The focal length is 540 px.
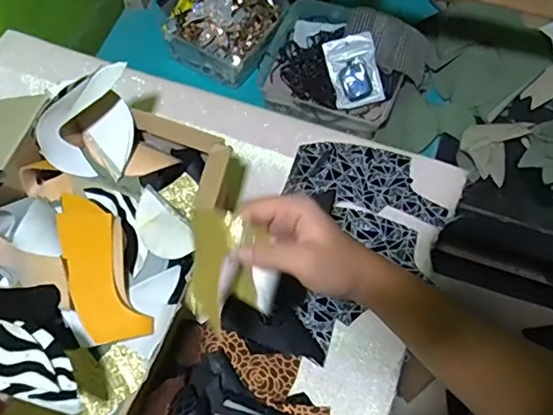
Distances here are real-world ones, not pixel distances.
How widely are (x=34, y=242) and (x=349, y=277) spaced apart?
29.2cm

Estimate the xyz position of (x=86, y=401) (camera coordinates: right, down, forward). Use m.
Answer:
(-0.182, 0.185, 0.504)

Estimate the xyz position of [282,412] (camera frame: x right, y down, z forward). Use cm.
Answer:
(0.6, 20.3, 52.7)

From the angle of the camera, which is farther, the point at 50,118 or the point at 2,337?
the point at 50,118

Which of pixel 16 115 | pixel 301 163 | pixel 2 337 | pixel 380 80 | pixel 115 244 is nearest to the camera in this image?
pixel 2 337

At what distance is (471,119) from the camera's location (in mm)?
836

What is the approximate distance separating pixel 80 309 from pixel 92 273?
0.033 meters

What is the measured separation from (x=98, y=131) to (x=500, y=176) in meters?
0.553

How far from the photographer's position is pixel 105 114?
54.7 centimetres

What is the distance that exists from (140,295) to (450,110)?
0.570 metres

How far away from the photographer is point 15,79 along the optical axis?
678 millimetres

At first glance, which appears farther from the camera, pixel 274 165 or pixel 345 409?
pixel 274 165

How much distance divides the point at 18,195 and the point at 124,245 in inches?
5.44

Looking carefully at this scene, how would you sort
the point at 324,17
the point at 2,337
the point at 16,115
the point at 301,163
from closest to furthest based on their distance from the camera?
the point at 2,337, the point at 16,115, the point at 301,163, the point at 324,17

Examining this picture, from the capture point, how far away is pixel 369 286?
0.375 m

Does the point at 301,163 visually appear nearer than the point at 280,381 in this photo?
No

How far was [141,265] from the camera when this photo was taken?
20.26 inches

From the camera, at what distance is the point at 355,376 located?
55.1cm

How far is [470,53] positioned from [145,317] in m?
0.623

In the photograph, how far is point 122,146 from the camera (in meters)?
0.548

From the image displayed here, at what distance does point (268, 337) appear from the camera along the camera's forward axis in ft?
1.794

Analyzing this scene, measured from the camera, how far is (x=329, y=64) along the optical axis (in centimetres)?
78.8

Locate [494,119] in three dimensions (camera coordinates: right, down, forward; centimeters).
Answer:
(33.2, -13.2, 84.9)
